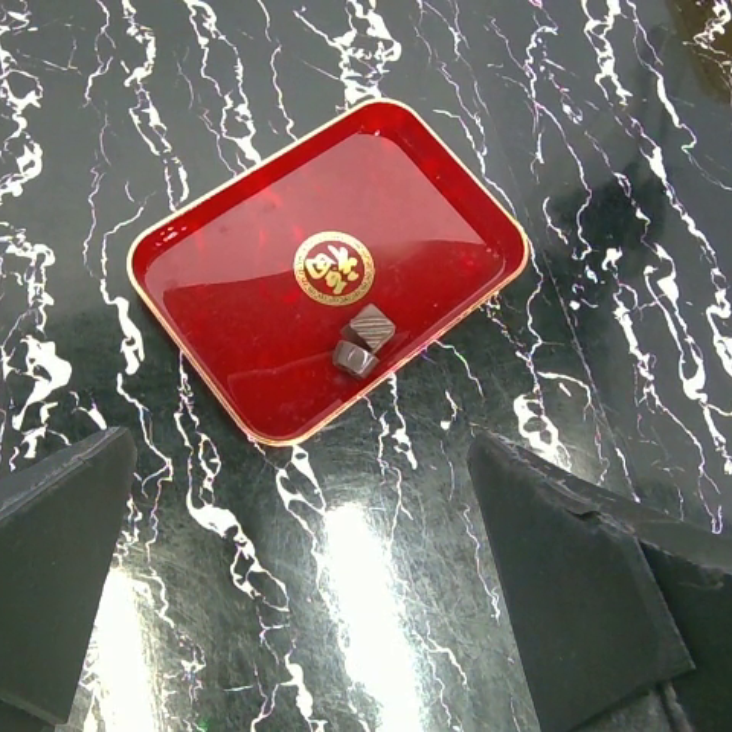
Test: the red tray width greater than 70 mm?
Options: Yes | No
Yes

